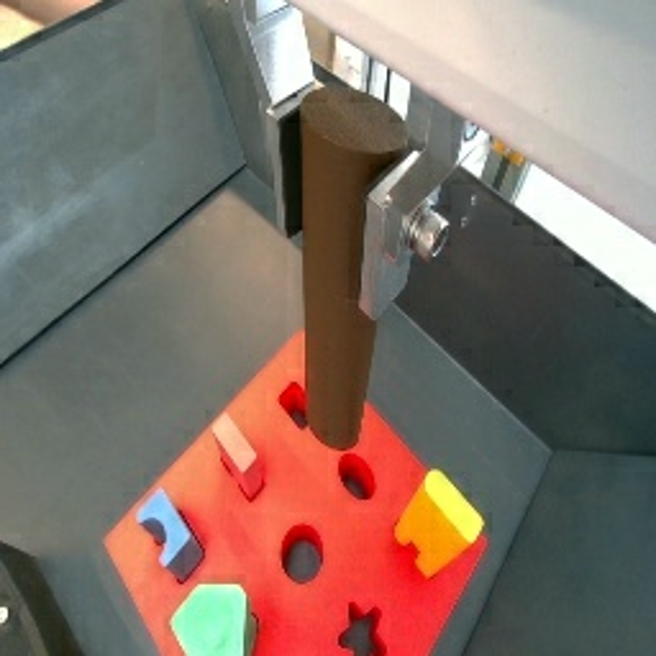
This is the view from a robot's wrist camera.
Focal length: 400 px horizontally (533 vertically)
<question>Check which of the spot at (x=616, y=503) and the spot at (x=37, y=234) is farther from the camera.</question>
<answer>spot at (x=37, y=234)</answer>
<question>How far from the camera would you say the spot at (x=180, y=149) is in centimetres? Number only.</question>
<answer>54.1</answer>
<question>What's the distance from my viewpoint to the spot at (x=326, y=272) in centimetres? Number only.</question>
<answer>15.6</answer>
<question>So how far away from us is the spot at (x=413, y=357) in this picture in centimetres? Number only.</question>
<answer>47.0</answer>
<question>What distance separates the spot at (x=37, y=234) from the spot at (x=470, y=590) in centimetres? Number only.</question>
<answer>54.1</answer>
